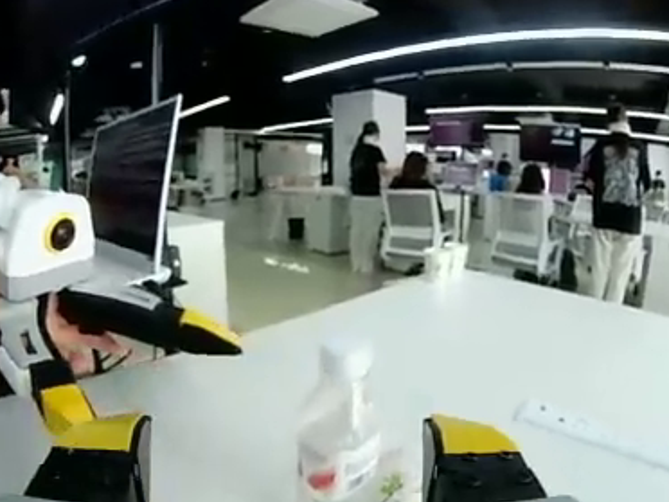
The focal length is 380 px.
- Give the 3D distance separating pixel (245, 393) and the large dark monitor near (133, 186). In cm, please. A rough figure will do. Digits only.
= 35
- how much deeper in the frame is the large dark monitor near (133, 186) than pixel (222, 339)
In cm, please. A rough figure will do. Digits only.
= 26
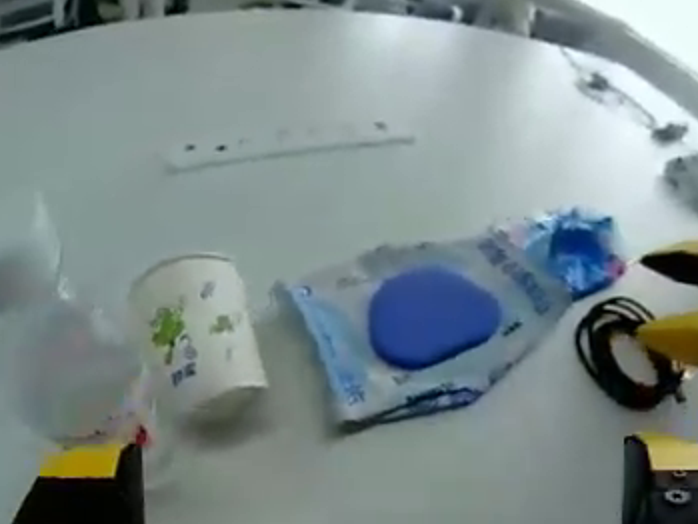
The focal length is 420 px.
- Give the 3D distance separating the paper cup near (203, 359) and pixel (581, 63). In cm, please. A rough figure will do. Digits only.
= 146
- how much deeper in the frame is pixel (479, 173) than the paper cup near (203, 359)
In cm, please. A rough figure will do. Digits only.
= 28
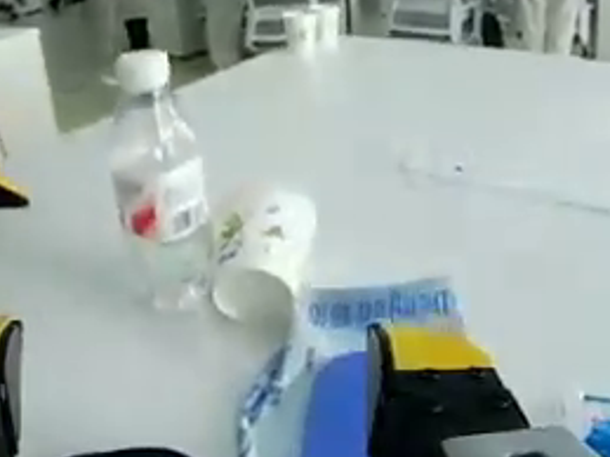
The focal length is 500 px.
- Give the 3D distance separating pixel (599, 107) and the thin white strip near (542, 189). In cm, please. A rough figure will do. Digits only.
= 29
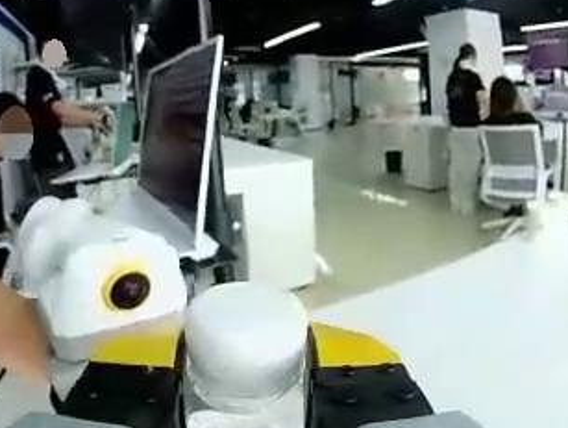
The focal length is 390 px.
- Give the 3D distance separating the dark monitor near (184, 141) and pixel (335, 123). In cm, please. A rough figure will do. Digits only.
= 496
